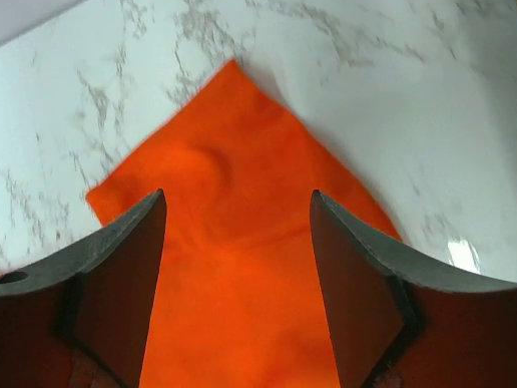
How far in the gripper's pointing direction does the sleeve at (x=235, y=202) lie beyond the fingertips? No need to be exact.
approx. 2 inches

